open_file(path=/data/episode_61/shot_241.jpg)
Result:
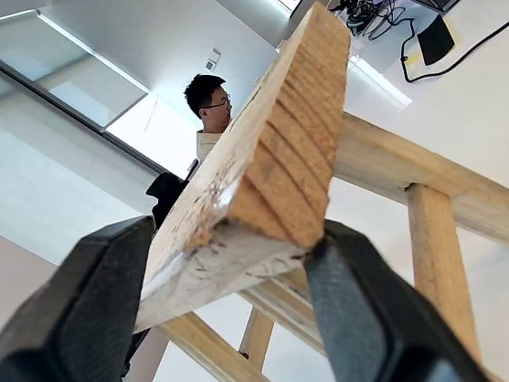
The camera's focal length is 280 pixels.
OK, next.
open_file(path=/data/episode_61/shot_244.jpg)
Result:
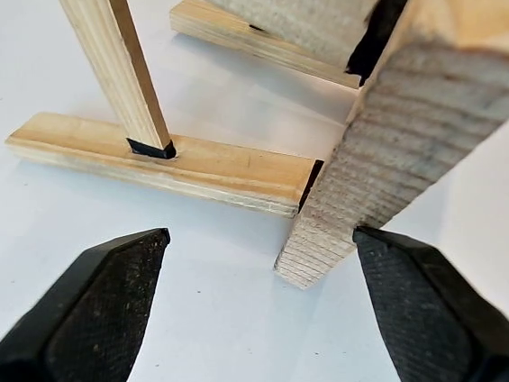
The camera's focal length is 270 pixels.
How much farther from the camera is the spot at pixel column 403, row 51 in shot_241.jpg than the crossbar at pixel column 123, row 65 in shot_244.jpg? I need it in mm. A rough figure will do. 477 mm
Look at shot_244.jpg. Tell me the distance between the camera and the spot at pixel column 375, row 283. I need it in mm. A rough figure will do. 82 mm
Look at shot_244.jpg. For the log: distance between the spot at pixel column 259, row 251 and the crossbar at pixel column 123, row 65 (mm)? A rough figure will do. 121 mm
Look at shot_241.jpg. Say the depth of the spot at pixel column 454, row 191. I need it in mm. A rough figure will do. 153 mm
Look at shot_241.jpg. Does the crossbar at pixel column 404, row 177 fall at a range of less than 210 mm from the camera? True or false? true
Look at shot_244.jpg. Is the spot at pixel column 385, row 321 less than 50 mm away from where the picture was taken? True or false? false
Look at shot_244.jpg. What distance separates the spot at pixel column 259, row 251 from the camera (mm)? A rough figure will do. 165 mm
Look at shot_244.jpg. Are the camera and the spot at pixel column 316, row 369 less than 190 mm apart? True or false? true
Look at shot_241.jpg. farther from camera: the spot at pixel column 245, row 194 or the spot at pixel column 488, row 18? the spot at pixel column 488, row 18
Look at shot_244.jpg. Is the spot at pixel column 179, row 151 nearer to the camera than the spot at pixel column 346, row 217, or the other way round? the spot at pixel column 346, row 217
